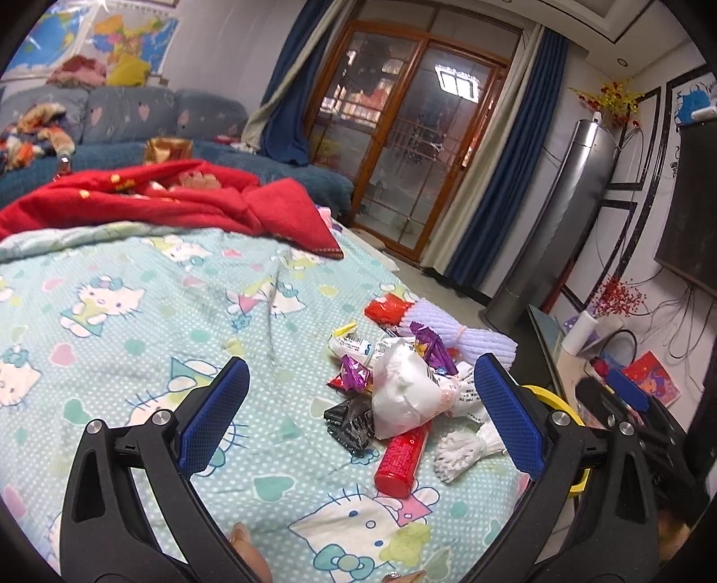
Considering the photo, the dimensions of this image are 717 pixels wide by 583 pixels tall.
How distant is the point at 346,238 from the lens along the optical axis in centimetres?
59.9

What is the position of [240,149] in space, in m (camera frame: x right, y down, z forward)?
(-1.013, -1.175, 2.023)

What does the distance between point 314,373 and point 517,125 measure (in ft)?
7.36

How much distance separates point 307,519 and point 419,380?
0.14m

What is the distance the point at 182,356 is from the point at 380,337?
248mm

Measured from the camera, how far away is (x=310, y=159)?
8.670ft

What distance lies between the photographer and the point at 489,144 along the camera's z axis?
68.21 inches

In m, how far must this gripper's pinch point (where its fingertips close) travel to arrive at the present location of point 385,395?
0.10

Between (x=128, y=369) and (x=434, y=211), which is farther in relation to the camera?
(x=434, y=211)

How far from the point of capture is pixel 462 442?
0.668ft

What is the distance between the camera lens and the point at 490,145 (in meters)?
1.74

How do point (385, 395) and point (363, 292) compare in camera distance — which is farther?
point (363, 292)

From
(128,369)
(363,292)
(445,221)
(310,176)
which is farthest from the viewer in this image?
(445,221)

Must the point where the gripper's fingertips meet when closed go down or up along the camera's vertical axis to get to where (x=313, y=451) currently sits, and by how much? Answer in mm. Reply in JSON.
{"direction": "down", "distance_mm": 97}

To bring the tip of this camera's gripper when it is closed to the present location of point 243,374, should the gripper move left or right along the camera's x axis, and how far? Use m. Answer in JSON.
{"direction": "left", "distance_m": 0.046}

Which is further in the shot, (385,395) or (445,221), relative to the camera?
(445,221)

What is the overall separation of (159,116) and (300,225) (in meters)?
2.36

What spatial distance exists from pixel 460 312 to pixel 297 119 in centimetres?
226.2

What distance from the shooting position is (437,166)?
228.3cm

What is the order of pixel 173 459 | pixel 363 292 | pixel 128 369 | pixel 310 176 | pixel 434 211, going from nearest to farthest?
pixel 173 459 → pixel 128 369 → pixel 363 292 → pixel 310 176 → pixel 434 211

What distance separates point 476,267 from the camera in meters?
2.10

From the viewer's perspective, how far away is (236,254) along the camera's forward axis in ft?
1.36

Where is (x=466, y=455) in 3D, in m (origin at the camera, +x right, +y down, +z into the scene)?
(0.091, 0.142, 0.187)

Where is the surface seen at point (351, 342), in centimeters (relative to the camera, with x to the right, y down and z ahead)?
(-0.7, 5.7, 27.3)

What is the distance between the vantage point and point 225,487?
13.5 centimetres

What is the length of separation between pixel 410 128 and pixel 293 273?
2.40 metres

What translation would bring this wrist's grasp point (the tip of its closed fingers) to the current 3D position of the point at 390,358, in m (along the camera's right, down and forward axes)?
(0.026, 0.025, 0.089)
